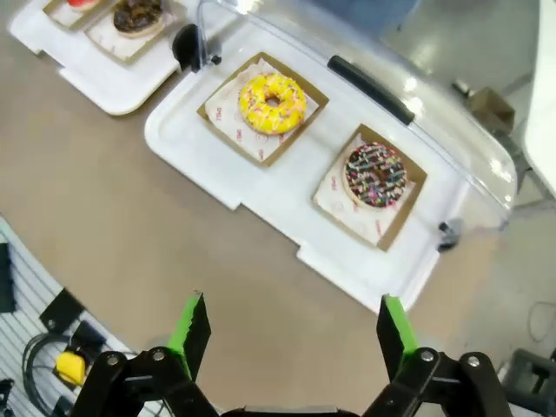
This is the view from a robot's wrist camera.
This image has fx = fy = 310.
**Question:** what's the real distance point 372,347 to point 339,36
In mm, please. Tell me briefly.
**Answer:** Estimated: 413 mm.

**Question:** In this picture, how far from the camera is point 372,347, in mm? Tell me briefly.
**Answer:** Around 426 mm.

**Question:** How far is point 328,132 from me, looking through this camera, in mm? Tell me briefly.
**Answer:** Roughly 455 mm.

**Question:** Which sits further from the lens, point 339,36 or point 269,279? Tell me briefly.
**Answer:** point 269,279

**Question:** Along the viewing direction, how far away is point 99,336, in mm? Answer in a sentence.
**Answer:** I'd estimate 490 mm.

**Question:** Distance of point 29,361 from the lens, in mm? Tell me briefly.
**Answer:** Roughly 432 mm.

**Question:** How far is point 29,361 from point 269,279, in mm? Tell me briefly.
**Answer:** roughly 527 mm

